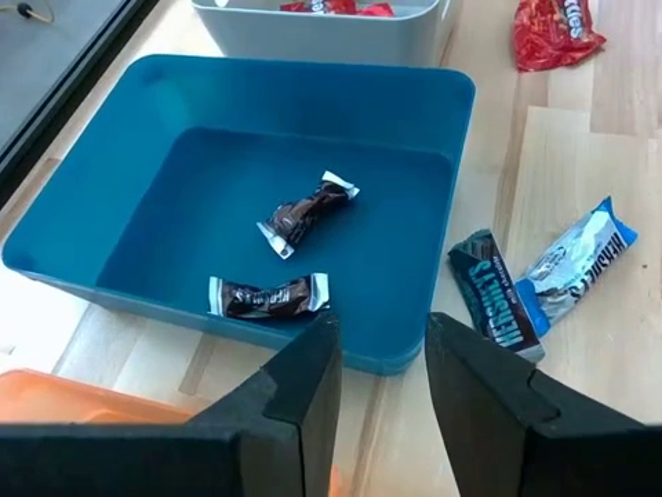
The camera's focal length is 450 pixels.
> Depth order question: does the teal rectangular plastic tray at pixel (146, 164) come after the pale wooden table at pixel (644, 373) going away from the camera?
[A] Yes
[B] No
[A]
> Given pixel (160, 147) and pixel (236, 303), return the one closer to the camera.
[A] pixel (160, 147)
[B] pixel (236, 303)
[B]
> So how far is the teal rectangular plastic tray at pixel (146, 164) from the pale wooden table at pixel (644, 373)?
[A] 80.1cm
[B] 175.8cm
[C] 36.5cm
[C]
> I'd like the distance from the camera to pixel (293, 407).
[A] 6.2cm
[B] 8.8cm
[A]
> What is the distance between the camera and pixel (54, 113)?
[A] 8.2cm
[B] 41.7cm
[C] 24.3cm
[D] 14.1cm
[B]
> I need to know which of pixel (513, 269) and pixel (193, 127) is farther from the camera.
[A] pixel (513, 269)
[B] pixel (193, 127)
[B]
